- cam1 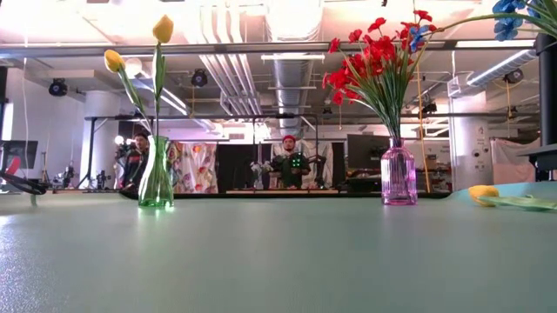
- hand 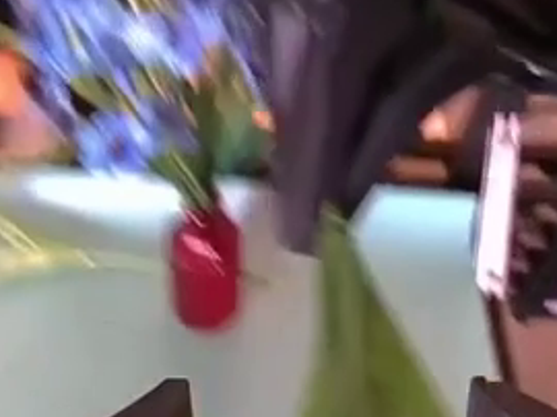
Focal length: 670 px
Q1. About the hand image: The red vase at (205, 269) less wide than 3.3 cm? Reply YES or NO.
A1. NO

